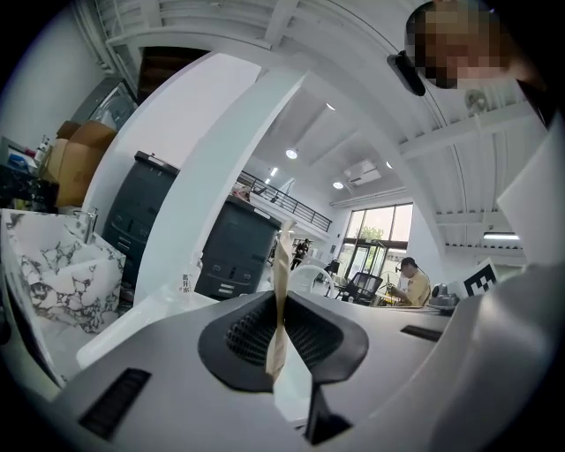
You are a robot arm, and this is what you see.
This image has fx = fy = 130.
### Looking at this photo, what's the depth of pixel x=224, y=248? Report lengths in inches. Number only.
31.8

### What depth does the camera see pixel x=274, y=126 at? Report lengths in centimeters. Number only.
512.6

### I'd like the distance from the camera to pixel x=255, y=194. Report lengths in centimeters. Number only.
611.6

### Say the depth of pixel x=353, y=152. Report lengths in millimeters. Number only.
4615

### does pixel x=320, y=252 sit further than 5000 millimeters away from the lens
yes

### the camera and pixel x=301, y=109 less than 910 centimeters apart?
yes

